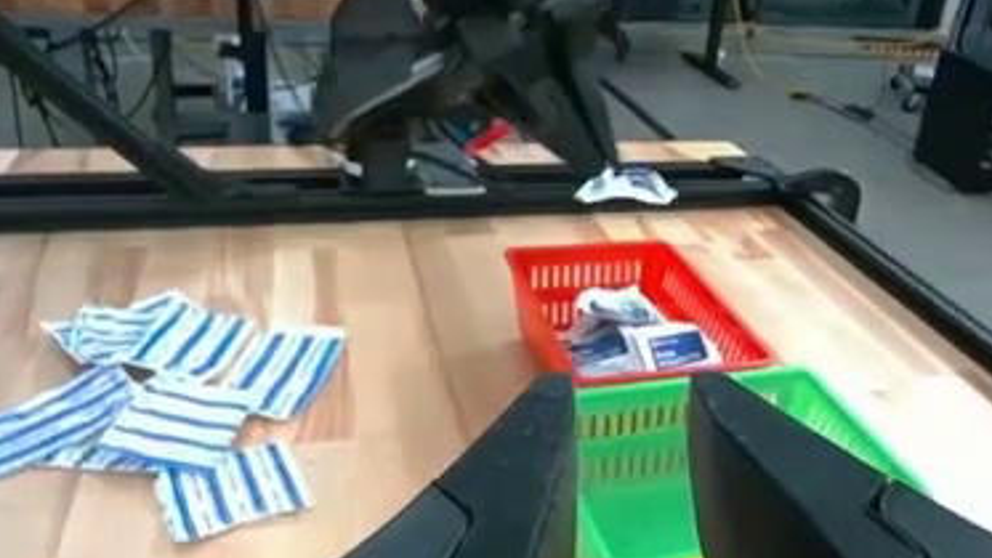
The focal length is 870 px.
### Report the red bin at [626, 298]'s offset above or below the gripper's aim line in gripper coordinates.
down 14.5 centimeters

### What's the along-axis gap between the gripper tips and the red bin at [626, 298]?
38.5 centimeters

